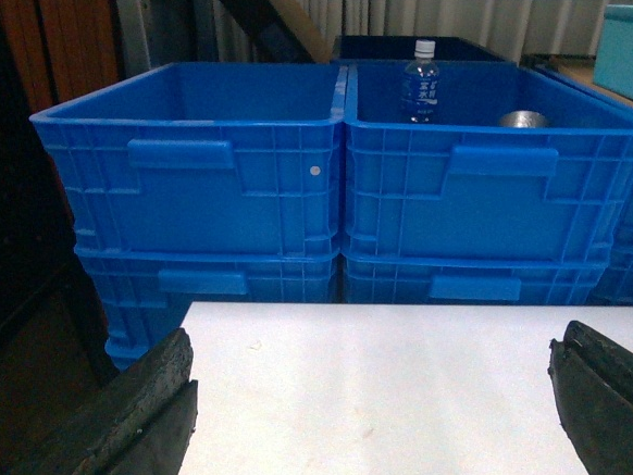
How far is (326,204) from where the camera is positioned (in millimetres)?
472

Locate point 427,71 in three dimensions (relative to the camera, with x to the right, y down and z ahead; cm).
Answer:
(18.0, -27.0, 70.6)

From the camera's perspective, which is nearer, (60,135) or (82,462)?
(82,462)

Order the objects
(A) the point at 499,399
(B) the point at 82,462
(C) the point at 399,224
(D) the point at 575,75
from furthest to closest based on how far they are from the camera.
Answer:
(D) the point at 575,75 → (C) the point at 399,224 → (A) the point at 499,399 → (B) the point at 82,462

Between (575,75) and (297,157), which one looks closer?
(297,157)

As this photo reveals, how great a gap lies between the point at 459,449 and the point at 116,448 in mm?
337

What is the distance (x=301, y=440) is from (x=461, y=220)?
0.906 ft

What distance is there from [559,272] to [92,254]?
0.533m

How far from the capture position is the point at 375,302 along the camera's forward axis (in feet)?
1.756

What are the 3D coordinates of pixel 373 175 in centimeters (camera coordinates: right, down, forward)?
(5.9, -6.5, 45.5)

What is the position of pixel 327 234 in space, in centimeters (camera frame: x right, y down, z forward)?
(1.3, -0.4, 48.8)

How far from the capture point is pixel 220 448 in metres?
0.354

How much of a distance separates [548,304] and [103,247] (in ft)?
1.725

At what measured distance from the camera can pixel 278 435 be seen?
0.364 m

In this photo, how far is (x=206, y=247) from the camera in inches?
19.73

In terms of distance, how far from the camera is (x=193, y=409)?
0.331 feet

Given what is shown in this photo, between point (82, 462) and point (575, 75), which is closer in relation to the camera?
point (82, 462)

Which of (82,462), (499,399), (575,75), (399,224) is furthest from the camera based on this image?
(575,75)

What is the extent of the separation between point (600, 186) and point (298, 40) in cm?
97.5

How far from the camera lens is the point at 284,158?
0.442 meters

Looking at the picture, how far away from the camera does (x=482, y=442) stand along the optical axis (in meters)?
0.350

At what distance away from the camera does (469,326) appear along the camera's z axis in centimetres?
47.3
